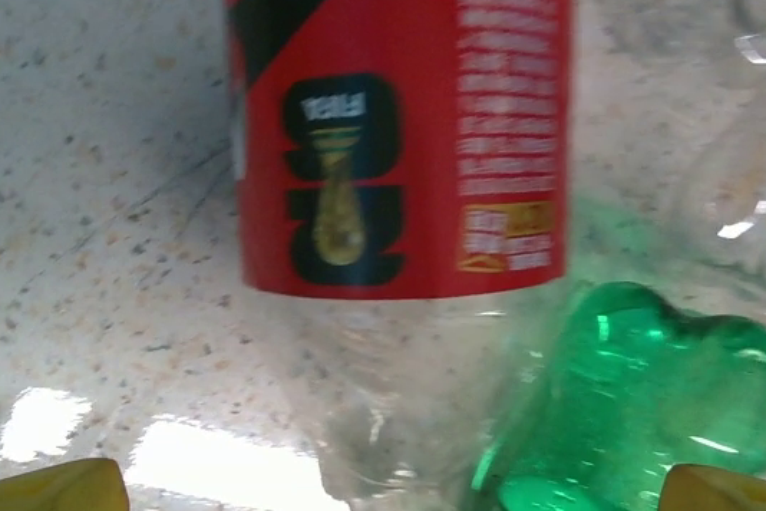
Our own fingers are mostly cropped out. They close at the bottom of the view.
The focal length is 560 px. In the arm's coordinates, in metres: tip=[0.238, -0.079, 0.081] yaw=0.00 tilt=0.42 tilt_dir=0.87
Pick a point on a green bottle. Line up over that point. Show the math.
Green bottle: pixel (651, 388)
Spot straight below the gripper: (324, 372)
Gap right in the image ≈ 0.071 m
Gap up in the image ≈ 0.004 m
Image right, in the arm's axes = (cos(yaw), sin(yaw)) = (cos(0.00), sin(0.00)) = (1.000, 0.000)
Image up, in the arm's axes = (-sin(yaw), cos(yaw)) = (0.000, 1.000)
Move = gap right * image right + gap up * image up = 0.071 * (1.000, 0.000) + 0.004 * (0.000, 1.000) = (0.071, 0.004) m
Goal = tip + move = (0.238, -0.079) + (0.071, 0.004) = (0.309, -0.075) m
Distance to move = sqrt(0.071^2 + 0.004^2) = 0.071 m
Lined up already (within 0.02 m)? 0.071 >= 0.02, so no
